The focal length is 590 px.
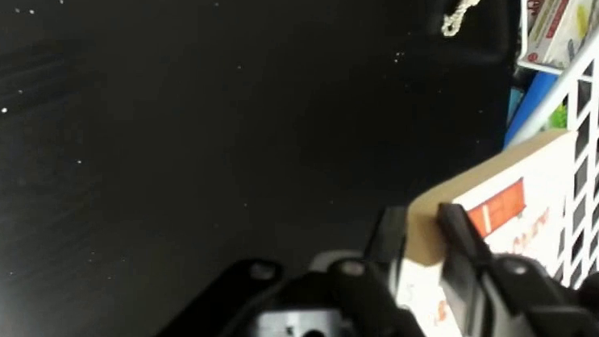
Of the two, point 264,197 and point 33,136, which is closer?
point 33,136

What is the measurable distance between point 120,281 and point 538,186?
23.6 centimetres

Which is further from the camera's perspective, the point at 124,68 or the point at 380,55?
the point at 380,55

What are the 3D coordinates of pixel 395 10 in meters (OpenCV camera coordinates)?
(0.076, -0.124, 0.468)

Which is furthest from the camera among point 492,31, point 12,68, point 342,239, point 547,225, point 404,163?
point 492,31

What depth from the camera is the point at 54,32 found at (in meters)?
0.269

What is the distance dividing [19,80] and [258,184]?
0.178m

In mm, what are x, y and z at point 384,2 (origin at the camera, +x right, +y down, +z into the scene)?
(65, -126, 454)

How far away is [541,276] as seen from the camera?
125mm

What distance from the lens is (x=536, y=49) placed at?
929 mm

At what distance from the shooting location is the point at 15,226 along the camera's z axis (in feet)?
0.925

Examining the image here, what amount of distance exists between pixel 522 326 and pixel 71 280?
26.8 cm

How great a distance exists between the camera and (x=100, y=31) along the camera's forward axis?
0.286 m

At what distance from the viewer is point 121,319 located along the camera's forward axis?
13.71 inches

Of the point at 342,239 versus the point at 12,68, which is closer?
the point at 12,68

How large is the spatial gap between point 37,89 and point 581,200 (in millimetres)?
280

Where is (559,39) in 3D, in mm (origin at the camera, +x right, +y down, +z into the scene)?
(405, -200, 922)

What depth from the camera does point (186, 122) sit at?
0.342 m

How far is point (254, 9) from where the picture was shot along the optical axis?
357 millimetres

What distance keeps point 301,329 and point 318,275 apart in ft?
0.048

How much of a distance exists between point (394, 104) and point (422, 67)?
1.78 inches

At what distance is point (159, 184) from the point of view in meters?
0.340

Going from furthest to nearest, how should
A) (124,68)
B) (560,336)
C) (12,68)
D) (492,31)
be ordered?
(492,31), (124,68), (12,68), (560,336)
